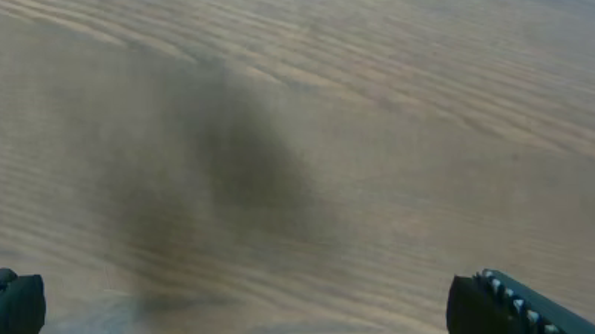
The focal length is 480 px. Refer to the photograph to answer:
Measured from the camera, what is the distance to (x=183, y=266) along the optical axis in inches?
12.81

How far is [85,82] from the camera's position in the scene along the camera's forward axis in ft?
1.178

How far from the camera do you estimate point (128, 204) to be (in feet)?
1.087

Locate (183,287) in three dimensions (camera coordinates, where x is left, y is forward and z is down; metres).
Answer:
(0.077, 0.320, 0.079)

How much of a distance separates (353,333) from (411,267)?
67 millimetres

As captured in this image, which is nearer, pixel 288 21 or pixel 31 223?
pixel 31 223

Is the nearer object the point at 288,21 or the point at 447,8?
the point at 288,21

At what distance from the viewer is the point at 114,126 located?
351 millimetres

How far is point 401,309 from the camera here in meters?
0.356

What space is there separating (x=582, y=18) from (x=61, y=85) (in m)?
0.541

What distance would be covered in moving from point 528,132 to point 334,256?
22.9cm

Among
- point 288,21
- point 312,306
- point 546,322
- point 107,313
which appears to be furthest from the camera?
point 288,21

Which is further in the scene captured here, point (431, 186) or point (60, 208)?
point (431, 186)

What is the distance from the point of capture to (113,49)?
377 millimetres

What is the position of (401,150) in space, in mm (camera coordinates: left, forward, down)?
(-85, 411, -14)

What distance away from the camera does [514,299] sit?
0.287 ft

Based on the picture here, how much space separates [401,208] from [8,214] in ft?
0.935

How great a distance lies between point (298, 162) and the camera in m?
0.381

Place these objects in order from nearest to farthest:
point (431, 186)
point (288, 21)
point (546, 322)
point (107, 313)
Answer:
point (546, 322) < point (107, 313) < point (431, 186) < point (288, 21)

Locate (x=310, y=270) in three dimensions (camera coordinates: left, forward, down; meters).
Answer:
(-0.008, 0.349, 0.073)

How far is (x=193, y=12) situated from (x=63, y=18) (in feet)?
0.363

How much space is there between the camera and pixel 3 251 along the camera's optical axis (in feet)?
0.974

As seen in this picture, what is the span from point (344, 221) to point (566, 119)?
25.6 cm
